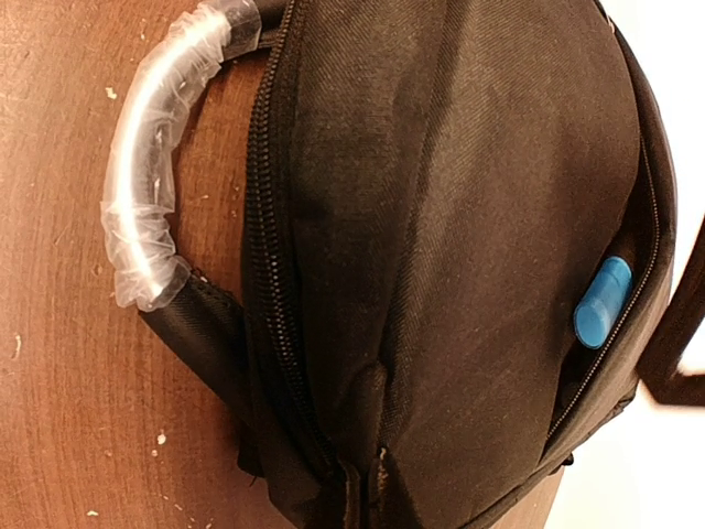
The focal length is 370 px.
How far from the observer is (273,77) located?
0.082 m

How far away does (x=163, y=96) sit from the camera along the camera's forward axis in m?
0.102

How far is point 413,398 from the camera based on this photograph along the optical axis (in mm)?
102

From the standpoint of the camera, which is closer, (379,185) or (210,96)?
(379,185)

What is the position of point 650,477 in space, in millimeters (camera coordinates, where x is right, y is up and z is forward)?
(413, -304, 352)

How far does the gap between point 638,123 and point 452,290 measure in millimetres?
128

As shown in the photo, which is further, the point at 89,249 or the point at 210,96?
the point at 210,96

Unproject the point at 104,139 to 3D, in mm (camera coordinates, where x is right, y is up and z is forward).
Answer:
(-81, 39, 96)

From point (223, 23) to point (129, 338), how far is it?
112 mm

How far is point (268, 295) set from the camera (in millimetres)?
90

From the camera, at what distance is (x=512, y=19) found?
9.8cm

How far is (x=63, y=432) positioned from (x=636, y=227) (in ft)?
0.785

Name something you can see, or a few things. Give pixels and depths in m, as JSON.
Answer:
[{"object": "grey handle", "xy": [149, 211], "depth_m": 0.103}]

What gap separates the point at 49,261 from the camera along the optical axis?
88 mm

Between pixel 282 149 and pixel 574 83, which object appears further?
pixel 574 83

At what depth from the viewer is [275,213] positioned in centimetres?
8.7

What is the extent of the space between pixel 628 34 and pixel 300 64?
0.654 meters

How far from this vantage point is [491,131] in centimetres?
10.1
